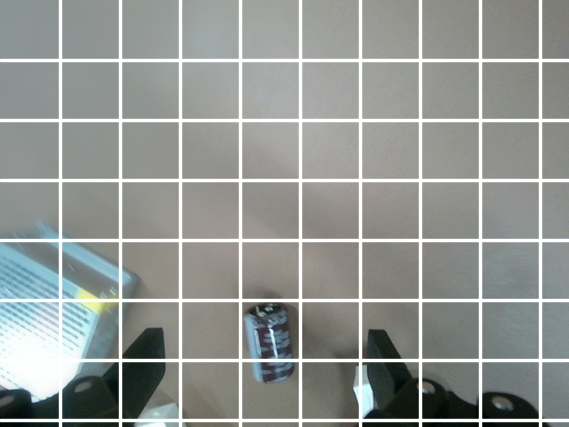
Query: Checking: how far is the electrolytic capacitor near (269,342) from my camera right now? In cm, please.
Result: About 23.4cm.
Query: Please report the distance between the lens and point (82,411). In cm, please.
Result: About 9.1cm.
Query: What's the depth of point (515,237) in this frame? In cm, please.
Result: About 21.4cm.
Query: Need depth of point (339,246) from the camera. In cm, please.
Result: About 23.6cm.
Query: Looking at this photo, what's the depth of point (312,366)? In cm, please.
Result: About 25.3cm.
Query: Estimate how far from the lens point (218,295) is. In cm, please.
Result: About 25.9cm.
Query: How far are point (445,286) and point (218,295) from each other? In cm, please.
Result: About 16.1cm.
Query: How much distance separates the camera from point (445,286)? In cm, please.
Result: About 22.6cm.
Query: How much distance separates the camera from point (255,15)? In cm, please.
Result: About 22.5cm.
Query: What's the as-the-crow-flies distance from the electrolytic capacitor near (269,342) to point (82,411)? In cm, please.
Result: About 15.2cm.
